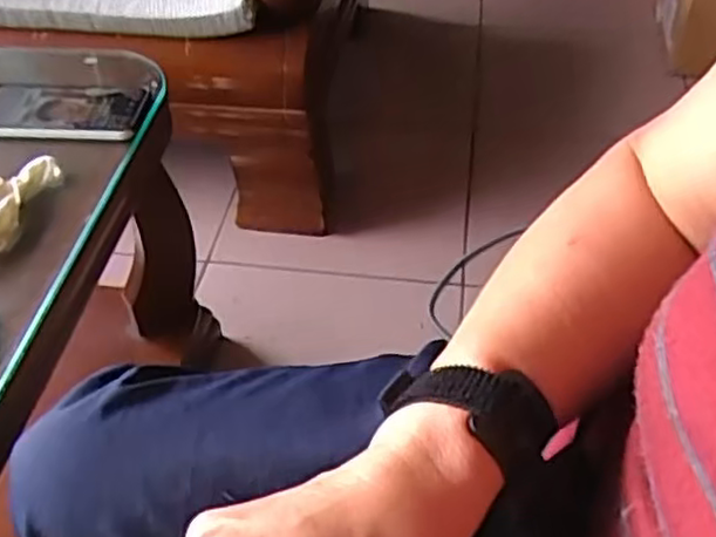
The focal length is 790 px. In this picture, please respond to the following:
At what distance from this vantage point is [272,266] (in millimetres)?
1238

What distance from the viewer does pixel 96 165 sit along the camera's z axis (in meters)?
0.70

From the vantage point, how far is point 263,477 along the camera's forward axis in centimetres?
43.0

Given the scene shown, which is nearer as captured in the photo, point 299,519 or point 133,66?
point 299,519

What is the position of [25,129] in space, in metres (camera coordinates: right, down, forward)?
(-0.310, -0.129, 0.713)

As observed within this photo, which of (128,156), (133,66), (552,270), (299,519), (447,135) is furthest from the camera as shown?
(447,135)

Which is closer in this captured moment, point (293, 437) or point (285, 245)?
point (293, 437)

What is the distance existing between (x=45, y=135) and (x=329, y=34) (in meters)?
0.97

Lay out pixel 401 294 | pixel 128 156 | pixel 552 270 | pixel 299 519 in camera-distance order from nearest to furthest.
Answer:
pixel 299 519
pixel 552 270
pixel 128 156
pixel 401 294

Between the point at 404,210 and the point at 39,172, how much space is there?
97.5 centimetres

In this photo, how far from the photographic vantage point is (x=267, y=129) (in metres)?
1.19

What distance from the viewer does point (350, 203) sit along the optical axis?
1.52 m

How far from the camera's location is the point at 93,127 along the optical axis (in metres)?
0.72

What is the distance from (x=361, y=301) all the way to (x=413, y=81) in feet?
2.00

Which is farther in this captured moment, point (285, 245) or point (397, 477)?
point (285, 245)

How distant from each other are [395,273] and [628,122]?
2.272 ft

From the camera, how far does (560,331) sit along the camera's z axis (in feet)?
1.08

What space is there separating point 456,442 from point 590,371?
0.08 meters

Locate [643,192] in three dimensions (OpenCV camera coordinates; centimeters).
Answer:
(12.7, -3.4, 35.8)

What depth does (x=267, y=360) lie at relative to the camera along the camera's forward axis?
112.7 centimetres

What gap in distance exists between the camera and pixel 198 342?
42.26 inches

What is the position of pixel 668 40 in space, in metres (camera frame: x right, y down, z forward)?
(0.622, -0.459, 1.606)

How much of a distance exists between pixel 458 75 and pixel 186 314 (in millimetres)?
907
